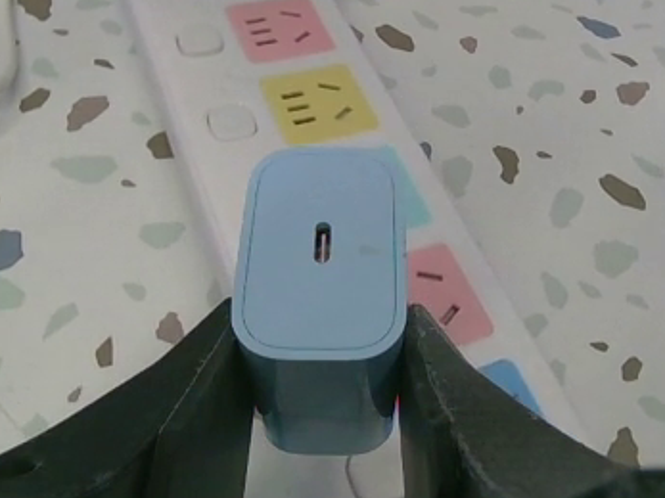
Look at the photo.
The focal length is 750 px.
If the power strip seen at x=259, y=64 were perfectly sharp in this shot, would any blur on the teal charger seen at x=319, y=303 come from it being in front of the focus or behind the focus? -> In front of the focus
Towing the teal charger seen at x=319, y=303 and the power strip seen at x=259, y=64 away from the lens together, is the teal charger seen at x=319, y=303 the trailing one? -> Yes
